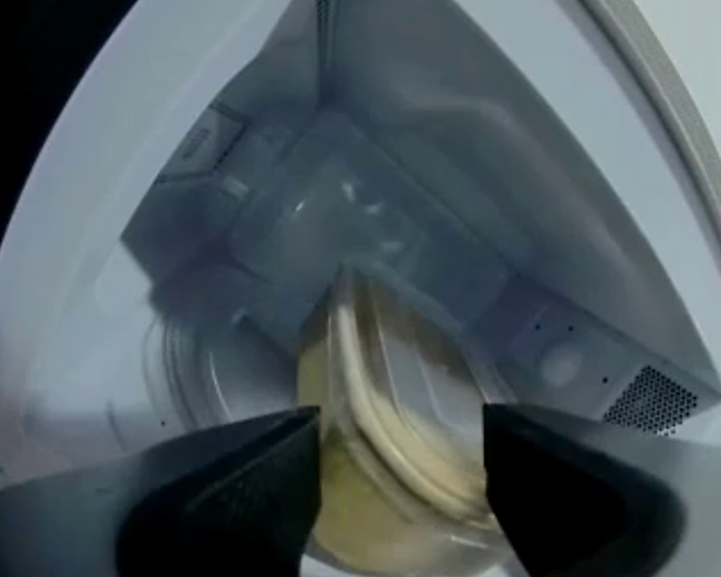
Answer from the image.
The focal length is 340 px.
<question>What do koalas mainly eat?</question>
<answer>Eucalyptus leaves</answer>
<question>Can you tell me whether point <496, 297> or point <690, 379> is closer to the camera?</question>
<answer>point <690, 379></answer>
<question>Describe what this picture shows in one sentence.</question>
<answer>A gripper with two dark fingers holds a clear lidded container with something yellowish in it inside what looks like a microwave.</answer>
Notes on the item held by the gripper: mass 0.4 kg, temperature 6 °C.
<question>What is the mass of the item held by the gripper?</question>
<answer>The item held by the gripper has a mass of 0.4 kg.</answer>
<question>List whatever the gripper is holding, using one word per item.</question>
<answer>Container</answer>
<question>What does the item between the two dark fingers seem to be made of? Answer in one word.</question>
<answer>Plastic</answer>
